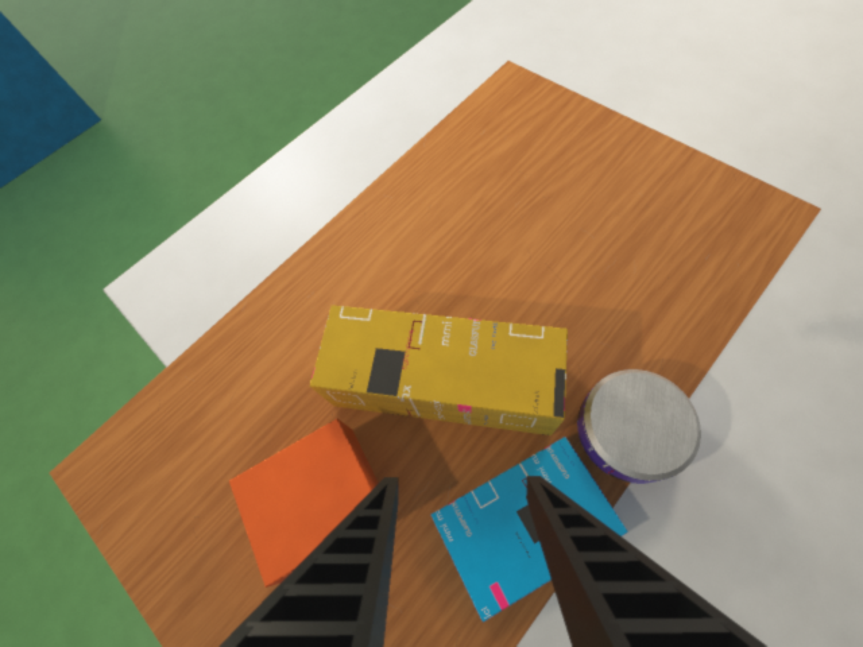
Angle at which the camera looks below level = 65 deg
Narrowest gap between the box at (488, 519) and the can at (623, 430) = 0.010 m
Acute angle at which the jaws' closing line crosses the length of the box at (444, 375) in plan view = 9 deg
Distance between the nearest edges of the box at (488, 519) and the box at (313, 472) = 0.031 m
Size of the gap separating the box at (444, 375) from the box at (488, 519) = 0.007 m
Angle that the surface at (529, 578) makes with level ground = 0 deg
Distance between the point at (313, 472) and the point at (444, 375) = 0.122 m
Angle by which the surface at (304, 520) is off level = 0 deg
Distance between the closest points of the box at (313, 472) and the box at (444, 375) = 0.018 m
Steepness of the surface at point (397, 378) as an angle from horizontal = 0 deg
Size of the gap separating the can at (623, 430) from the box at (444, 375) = 0.020 m
